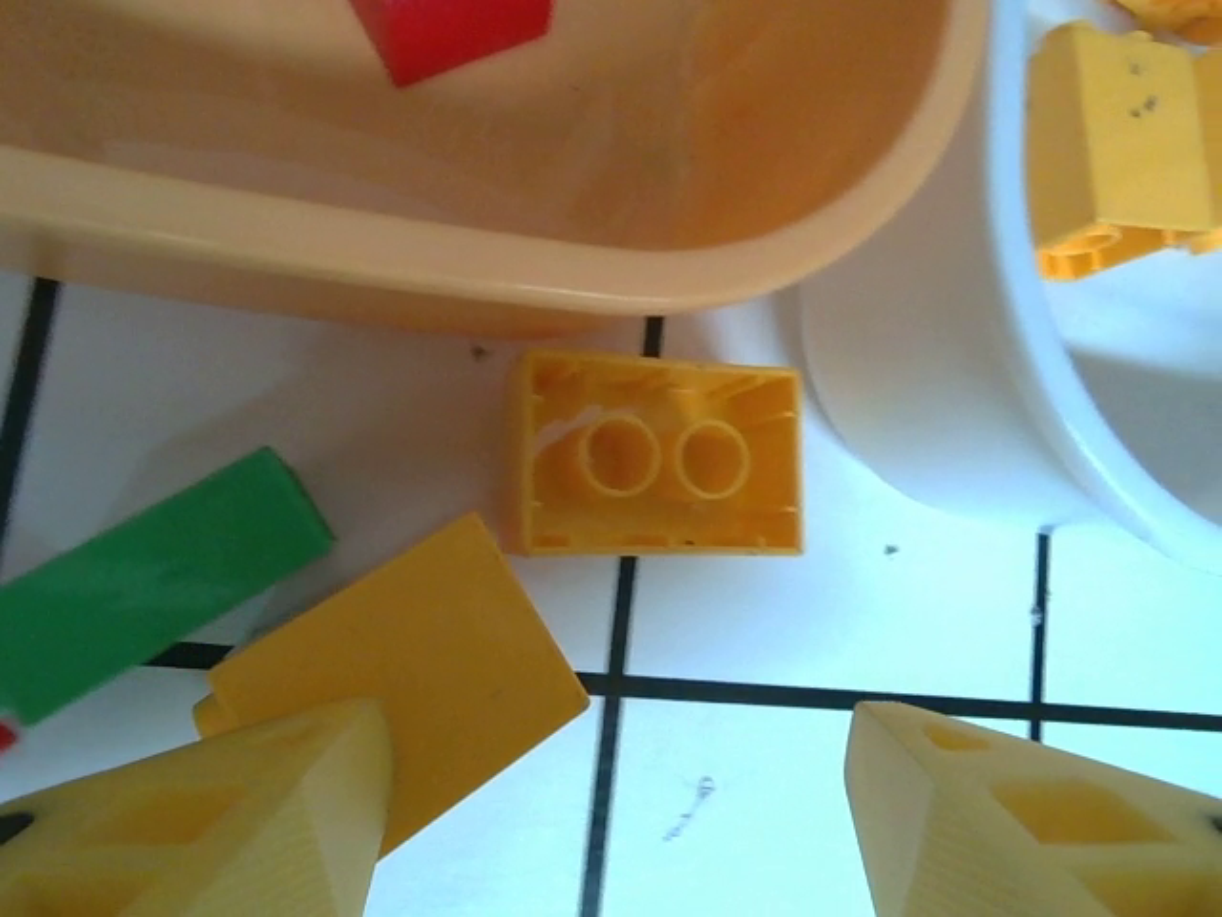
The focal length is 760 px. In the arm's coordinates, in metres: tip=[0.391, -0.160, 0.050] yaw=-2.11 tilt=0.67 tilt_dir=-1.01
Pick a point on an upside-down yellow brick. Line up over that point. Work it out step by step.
Upside-down yellow brick: at (655, 455)
Going straight down, the gripper lands at: (599, 725)
Gap right in the image ≈ 0.013 m
Gap up in the image ≈ 0.038 m
Image right, in the arm's axes = (cos(yaw), sin(yaw)) = (cos(-2.11), sin(-2.11)) = (-0.513, -0.858)
Image up, in the arm's axes = (-sin(yaw), cos(yaw)) = (0.858, -0.513)
Move = gap right × image right + gap up × image up = 0.013 × (-0.513, -0.858) + 0.038 × (0.858, -0.513) = (0.026, -0.031) m
Goal = tip + move = (0.391, -0.160) + (0.026, -0.031) = (0.417, -0.191) m
Length of the move = √(0.026² + (-0.031)²) = 0.040 m
Lined up already (within 0.02 m)? 0.040 ≥ 0.02, so no
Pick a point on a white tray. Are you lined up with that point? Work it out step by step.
White tray: at (898, 363)
Going straight down, the gripper lands at: (599, 725)
Gap right in the image ≈ 0.052 m
Gap up in the image ≈ 0.054 m
Image right, in the arm's axes = (cos(yaw), sin(yaw)) = (cos(-2.11), sin(-2.11)) = (-0.513, -0.858)
Image up, in the arm's axes = (-sin(yaw), cos(yaw)) = (0.858, -0.513)
Move = gap right × image right + gap up × image up = 0.052 × (-0.513, -0.858) + 0.054 × (0.858, -0.513) = (0.020, -0.072) m
Goal = tip + move = (0.391, -0.160) + (0.020, -0.072) = (0.411, -0.232) m
Length of the move = √(0.020² + (-0.072)²) = 0.075 m
Lined up (within 0.02 m)? 0.075 ≥ 0.02, so no
